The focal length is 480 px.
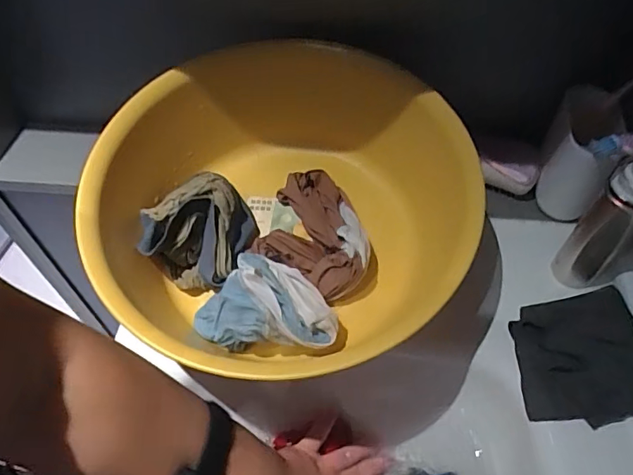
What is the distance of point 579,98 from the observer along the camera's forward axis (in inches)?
20.01

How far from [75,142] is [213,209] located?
11.67 inches

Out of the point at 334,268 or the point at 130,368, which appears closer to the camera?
the point at 130,368

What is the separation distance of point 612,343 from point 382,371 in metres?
0.20

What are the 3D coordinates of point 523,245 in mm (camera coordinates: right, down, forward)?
(221, 8, 514)

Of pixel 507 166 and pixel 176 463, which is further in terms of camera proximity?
pixel 507 166

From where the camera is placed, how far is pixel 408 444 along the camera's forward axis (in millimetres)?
475

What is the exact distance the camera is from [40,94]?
593 mm

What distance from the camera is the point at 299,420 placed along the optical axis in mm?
486

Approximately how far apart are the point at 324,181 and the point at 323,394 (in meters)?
0.22

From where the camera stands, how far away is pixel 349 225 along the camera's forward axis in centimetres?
46.9

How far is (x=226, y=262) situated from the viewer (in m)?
0.45

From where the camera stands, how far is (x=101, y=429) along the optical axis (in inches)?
10.77

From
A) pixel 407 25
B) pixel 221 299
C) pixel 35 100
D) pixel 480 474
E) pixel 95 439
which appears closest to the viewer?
pixel 95 439

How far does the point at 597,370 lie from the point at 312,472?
0.843ft

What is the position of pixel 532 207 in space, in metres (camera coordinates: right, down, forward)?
(0.242, -0.034, 0.540)

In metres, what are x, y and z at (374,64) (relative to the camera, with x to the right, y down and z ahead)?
(0.059, -0.177, 0.492)

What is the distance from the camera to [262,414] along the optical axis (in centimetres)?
48.5

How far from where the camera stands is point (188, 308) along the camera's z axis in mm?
480

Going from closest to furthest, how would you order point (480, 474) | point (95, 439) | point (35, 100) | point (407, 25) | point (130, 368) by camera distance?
point (95, 439), point (130, 368), point (480, 474), point (407, 25), point (35, 100)

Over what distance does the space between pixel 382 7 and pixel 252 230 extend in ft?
0.83

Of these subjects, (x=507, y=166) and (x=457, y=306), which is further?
(x=507, y=166)

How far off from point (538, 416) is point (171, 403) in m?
0.30
